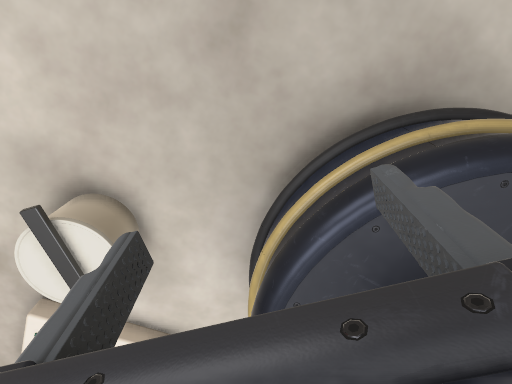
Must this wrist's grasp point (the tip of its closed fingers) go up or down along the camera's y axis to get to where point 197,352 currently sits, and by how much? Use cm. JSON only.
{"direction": "down", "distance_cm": 1.8}

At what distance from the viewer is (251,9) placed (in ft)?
1.60

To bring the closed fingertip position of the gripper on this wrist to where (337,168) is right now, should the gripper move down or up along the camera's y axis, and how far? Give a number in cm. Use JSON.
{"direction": "up", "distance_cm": 4.2}

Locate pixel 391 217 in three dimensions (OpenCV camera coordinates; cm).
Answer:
(5.3, 1.0, 12.9)

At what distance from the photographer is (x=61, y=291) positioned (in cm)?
55.7

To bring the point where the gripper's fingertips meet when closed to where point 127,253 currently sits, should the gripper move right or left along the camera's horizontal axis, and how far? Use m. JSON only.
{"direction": "left", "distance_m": 0.056}

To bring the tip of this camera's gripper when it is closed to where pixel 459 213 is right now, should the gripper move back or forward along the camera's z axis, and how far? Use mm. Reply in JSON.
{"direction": "back", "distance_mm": 57}

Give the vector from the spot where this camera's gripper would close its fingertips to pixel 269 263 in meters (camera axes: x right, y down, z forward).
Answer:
(0.020, 0.089, 0.310)

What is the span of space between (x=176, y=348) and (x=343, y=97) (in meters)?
0.54

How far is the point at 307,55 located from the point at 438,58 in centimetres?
20.6

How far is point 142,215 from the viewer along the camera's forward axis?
24.85 inches

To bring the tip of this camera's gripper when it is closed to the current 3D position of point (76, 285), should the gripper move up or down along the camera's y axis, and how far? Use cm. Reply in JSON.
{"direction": "down", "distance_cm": 2.3}

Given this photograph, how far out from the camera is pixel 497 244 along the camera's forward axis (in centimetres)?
8.2

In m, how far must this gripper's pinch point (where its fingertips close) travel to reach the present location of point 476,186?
0.28

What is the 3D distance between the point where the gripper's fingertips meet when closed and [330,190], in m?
0.28

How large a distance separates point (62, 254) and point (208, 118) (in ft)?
1.03

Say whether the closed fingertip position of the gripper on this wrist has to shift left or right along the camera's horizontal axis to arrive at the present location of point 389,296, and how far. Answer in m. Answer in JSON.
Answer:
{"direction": "right", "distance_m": 0.025}

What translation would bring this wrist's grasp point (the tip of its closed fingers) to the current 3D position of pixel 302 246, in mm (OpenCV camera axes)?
(52, 48, 210)

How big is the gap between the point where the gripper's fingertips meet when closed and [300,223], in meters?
0.28

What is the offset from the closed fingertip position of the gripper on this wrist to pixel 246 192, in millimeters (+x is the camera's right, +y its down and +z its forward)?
(-17, -12, 455)
